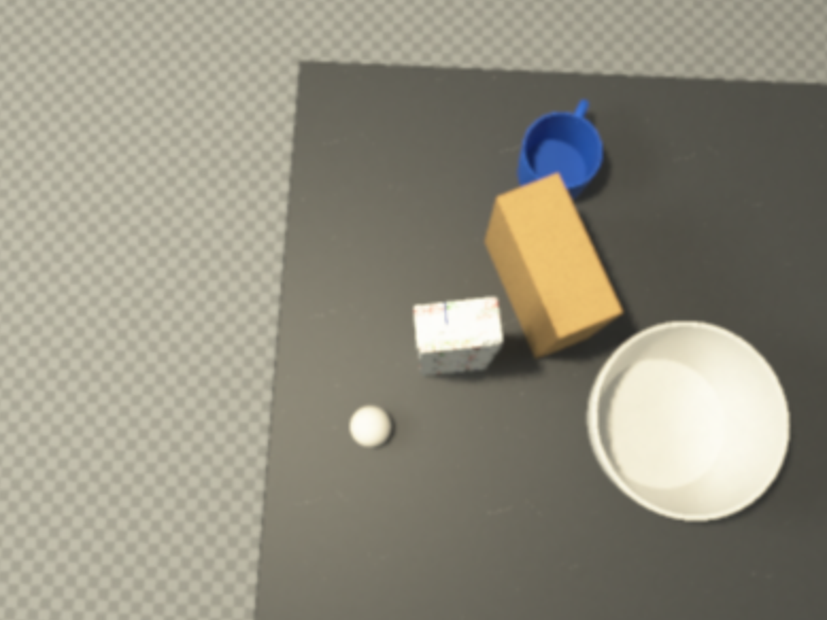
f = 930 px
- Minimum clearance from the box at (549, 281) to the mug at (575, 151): 0.7in
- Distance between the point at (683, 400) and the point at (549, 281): 9.7in
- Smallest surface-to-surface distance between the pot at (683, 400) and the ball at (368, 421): 7.6in
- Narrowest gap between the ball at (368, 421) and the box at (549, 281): 6.4in
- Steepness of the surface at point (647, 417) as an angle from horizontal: 0 deg
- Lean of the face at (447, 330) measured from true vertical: 90 deg
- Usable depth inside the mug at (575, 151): 2.9in
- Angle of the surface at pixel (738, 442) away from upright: 17 deg
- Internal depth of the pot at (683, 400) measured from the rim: 4.2in
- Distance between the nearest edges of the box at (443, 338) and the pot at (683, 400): 3.8in
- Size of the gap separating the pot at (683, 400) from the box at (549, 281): 1.0in
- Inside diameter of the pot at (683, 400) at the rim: 6.7in
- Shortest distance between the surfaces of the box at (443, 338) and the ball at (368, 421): 2.1in
